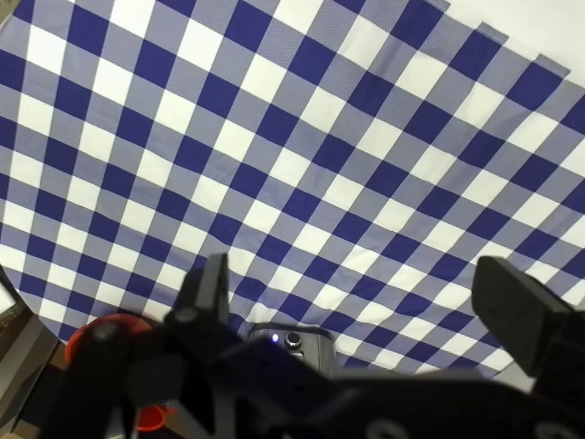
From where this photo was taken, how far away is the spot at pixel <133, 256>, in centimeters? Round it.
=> Its depth is about 68 cm.
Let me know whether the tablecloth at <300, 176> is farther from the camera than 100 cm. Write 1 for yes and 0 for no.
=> 0
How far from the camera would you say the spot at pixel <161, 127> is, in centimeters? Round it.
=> Somewhere near 56 cm.
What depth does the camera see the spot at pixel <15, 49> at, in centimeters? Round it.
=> Somewhere near 50 cm.
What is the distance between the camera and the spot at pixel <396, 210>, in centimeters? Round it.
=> Depth: 62 cm.
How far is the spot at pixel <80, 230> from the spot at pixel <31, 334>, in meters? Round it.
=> The distance is about 0.96 m.
